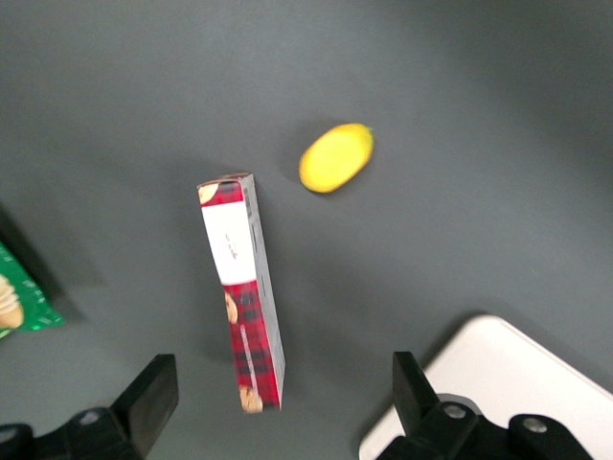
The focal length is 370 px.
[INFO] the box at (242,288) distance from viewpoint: 14.2 inches
